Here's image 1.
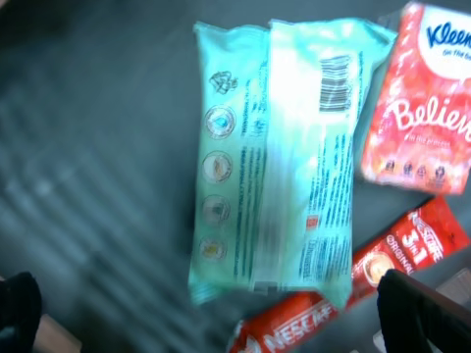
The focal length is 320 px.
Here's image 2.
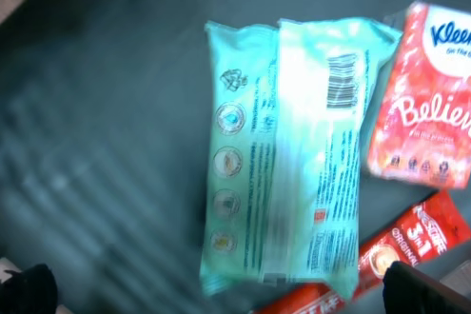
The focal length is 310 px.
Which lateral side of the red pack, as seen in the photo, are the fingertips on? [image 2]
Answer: Left.
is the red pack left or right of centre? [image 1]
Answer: Right.
